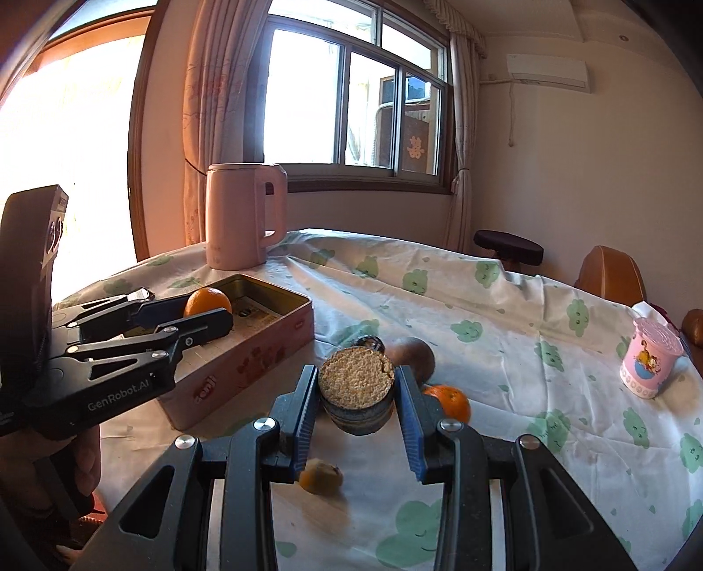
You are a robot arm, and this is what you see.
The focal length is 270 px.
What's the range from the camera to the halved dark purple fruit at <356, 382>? about 10.8 cm
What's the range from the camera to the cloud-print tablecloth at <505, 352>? about 29.9 cm
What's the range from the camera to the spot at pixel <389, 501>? about 14.5 cm
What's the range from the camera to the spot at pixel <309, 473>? about 14.4 cm
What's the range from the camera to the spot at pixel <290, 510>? about 13.4 cm
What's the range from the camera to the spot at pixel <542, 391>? about 22.6 cm
